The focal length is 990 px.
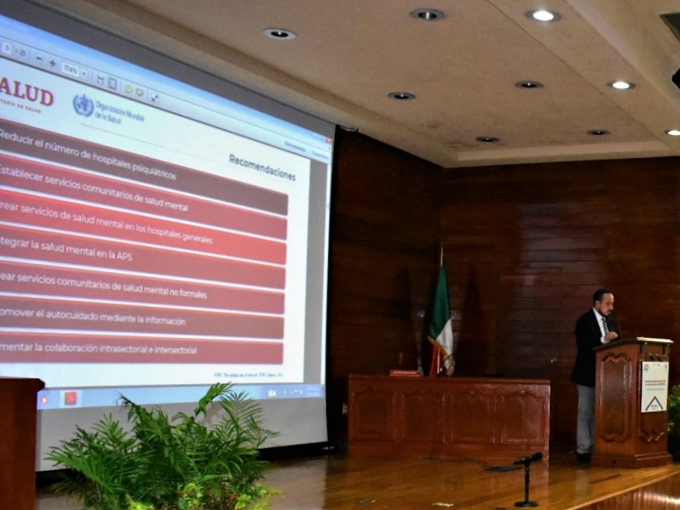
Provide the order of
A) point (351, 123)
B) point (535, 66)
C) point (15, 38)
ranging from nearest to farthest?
1. point (15, 38)
2. point (535, 66)
3. point (351, 123)

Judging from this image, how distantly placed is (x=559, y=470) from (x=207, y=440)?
5.67 metres

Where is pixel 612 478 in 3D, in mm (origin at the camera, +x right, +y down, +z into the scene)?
(1823, 1498, 6628)

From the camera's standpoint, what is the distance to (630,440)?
7.24 meters

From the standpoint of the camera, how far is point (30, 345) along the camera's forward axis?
533 centimetres

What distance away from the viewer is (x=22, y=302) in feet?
17.4

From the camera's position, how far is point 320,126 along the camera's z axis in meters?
7.96

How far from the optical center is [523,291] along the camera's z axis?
31.5 ft

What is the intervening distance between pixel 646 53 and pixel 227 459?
5.80 meters

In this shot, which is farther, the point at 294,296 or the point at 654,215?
the point at 654,215

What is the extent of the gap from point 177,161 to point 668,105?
12.3 ft

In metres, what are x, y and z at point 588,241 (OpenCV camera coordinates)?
(2.36, -0.12, 9.41)

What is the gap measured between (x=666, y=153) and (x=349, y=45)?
4.03 meters

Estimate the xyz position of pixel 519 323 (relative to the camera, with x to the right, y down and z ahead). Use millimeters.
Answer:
(1747, 667, 9616)

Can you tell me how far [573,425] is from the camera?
9196 mm

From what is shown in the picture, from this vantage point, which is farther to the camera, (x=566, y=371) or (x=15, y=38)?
(x=566, y=371)

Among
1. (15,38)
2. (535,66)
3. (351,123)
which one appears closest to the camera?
(15,38)

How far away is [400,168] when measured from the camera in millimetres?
9244

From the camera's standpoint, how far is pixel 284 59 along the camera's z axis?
22.0 ft

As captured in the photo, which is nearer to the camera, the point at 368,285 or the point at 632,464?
the point at 632,464

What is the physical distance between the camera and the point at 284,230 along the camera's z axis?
293 inches

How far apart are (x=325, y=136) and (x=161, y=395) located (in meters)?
2.75

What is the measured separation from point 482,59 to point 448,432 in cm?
304
